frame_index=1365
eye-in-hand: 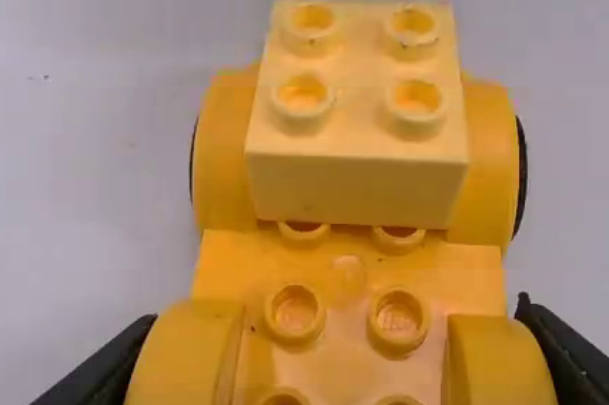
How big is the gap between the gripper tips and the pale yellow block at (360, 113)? Straight-line range from the fingertips to the pale yellow block at (360, 113): 4.0 cm.
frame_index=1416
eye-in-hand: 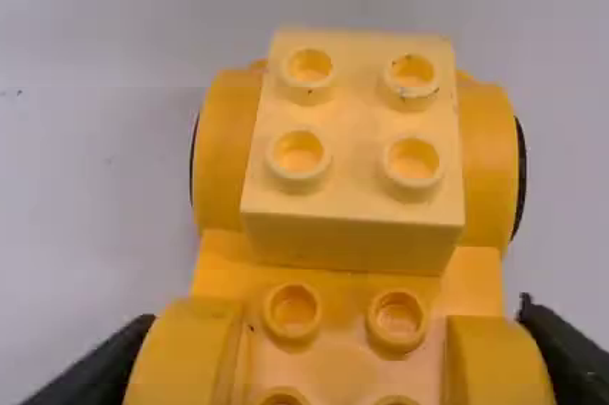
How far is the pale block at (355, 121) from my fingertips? The pale block at (355, 121) sits 3.8 cm from the gripper's fingertips.
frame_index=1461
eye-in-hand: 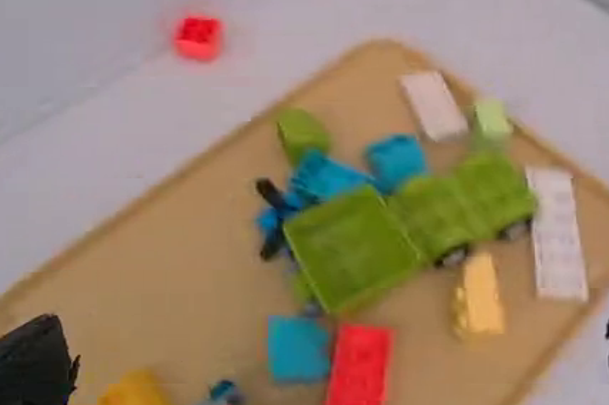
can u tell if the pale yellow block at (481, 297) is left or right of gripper The pale yellow block at (481, 297) is positioned to the gripper's right.
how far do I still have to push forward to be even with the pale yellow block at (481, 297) Depth-wise, along the approach, the pale yellow block at (481, 297) lies in front of the fingers by 18.6 cm.
